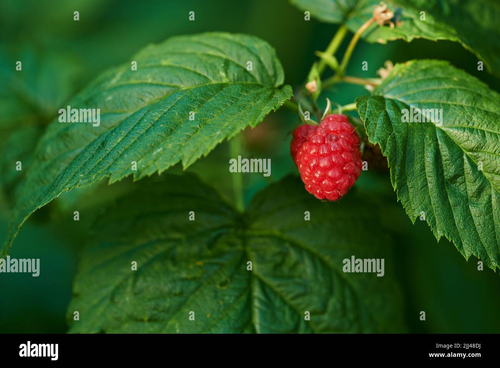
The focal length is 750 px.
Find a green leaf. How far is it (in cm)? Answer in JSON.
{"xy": [225, 257], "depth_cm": 21.0}
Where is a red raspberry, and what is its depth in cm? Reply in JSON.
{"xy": [327, 157], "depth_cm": 18.0}
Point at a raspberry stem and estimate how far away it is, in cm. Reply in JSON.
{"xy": [353, 46], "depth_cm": 21.3}
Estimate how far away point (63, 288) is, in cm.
27.4
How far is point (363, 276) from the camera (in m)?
0.214
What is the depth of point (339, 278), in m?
0.212
